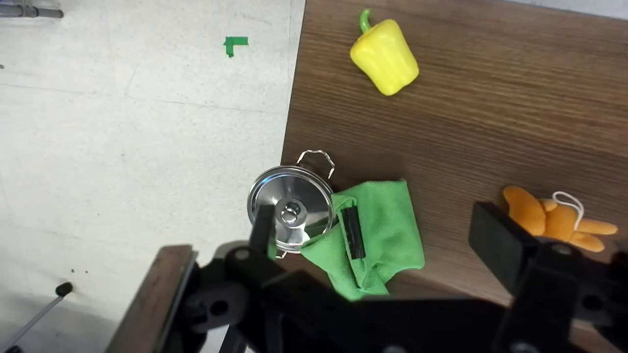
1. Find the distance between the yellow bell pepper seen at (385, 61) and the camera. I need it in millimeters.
Roughly 320 millimeters
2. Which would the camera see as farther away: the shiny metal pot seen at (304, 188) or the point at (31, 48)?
The point at (31, 48)
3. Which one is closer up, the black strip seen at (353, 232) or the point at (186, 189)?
The black strip seen at (353, 232)
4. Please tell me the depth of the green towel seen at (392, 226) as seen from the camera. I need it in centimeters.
Roughly 36.4 centimeters
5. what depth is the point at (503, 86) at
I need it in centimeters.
Roughly 33.9 centimeters
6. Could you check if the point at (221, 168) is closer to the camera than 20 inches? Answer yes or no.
No
